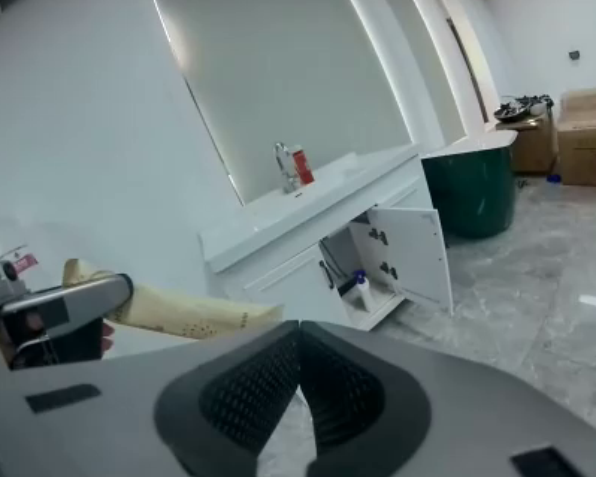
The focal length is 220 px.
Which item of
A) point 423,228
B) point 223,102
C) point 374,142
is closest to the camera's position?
point 423,228

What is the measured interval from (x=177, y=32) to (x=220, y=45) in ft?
0.932

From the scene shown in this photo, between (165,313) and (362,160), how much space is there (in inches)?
46.92

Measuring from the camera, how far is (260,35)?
1112 mm

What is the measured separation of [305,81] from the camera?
129.5cm

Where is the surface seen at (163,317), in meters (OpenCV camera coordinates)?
(-0.116, 0.071, 0.180)

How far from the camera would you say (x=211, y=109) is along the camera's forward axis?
1127 mm

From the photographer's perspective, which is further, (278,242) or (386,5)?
(386,5)

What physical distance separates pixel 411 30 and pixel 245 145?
216.1cm

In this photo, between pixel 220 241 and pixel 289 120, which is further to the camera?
pixel 289 120

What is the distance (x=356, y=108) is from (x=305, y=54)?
1.779 ft

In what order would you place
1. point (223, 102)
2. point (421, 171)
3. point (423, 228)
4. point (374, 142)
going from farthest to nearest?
point (374, 142), point (223, 102), point (421, 171), point (423, 228)

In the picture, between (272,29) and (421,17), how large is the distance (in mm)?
1934

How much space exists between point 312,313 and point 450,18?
3.794 m

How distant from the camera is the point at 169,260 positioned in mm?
1047

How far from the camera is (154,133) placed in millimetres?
901

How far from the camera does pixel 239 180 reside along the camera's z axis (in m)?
1.274

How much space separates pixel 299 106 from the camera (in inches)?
51.80

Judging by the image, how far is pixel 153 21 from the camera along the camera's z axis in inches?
29.11

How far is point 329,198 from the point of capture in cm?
76.5

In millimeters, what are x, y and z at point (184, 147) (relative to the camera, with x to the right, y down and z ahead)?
(-556, -428, 974)

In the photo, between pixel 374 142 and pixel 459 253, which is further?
pixel 374 142

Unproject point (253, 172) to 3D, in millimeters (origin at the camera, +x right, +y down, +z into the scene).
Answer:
(-270, -387, 1294)
